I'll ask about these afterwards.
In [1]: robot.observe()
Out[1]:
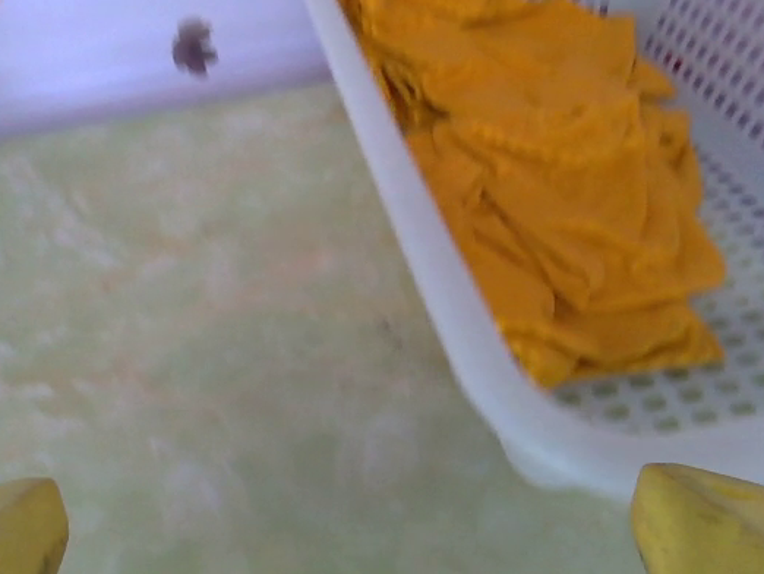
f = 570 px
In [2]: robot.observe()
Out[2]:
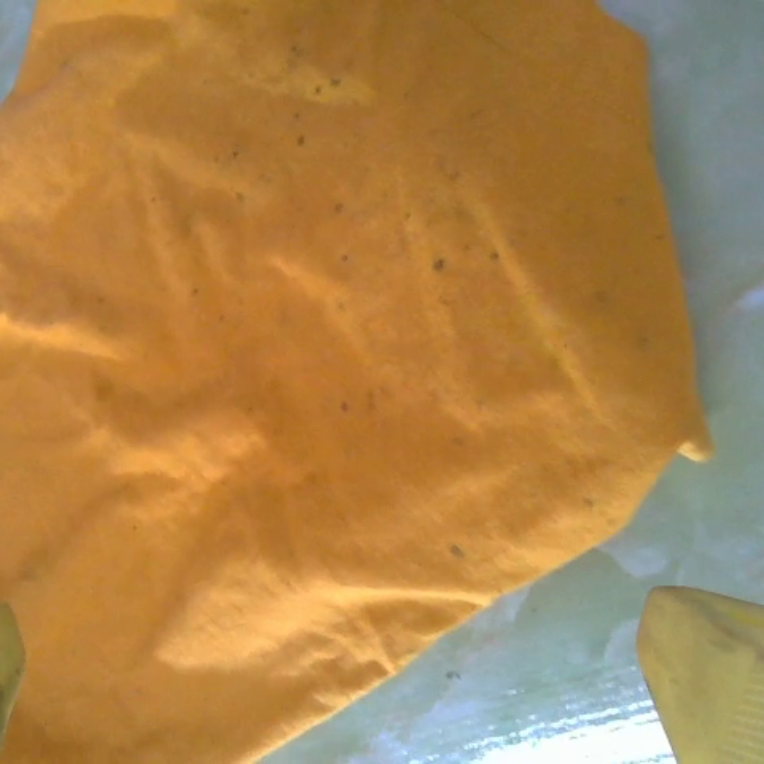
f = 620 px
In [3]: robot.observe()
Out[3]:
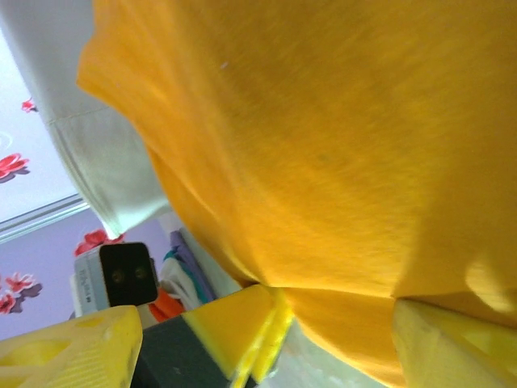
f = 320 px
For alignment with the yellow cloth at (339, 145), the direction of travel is right.
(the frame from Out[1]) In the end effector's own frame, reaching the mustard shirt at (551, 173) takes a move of ten centimetres to the right, zero centimetres up and twenty centimetres forward.
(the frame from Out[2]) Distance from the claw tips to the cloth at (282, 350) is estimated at thirteen centimetres.
